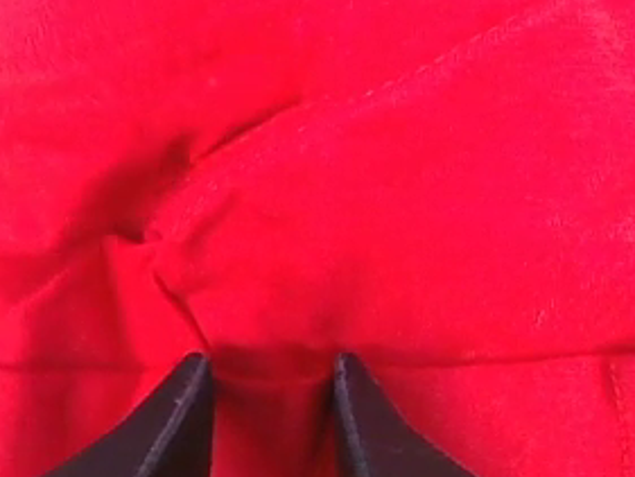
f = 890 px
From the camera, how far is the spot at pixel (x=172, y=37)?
By my estimate, the spot at pixel (x=172, y=37) is 5.6 inches from the camera.
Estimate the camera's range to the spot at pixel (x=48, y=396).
The distance between the lens and the spot at pixel (x=48, y=396) is 6.0 inches.
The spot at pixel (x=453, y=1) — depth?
In this image, the depth of the spot at pixel (x=453, y=1) is roughly 5.5 inches.
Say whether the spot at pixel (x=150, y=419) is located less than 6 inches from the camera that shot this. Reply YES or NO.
YES.
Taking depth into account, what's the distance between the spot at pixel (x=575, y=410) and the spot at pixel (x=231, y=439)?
The distance separating the spot at pixel (x=575, y=410) and the spot at pixel (x=231, y=439) is roughly 2.2 inches.
